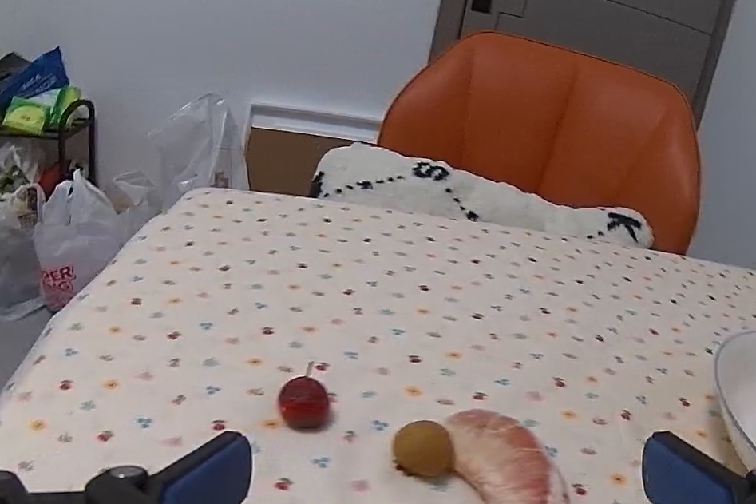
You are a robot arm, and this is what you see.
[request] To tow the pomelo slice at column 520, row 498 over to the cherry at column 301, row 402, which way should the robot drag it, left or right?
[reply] left
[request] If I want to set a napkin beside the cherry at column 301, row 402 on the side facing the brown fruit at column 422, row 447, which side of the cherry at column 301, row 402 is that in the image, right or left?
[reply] right
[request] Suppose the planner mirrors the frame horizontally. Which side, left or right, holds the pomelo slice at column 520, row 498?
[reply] left
